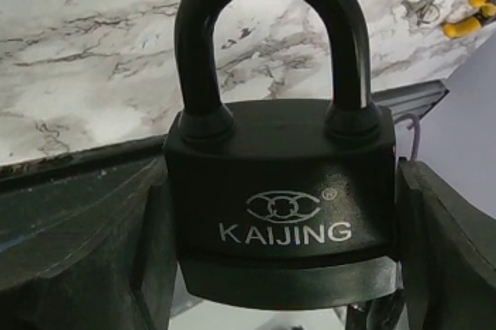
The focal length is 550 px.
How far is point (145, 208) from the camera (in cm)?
10.7
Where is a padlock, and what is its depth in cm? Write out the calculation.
Location: (283, 181)
Edge pixels: (170, 131), (392, 126)
Span in pixels = sqrt((392 - 170)^2 + (131 - 126)^2) = 222 px
Real span: about 5.2 cm
Distance from the camera = focal length * real span / span in pixels = 550 * 5.2 / 222 = 12.9 cm
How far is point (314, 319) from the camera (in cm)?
300.1
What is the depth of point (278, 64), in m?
0.38
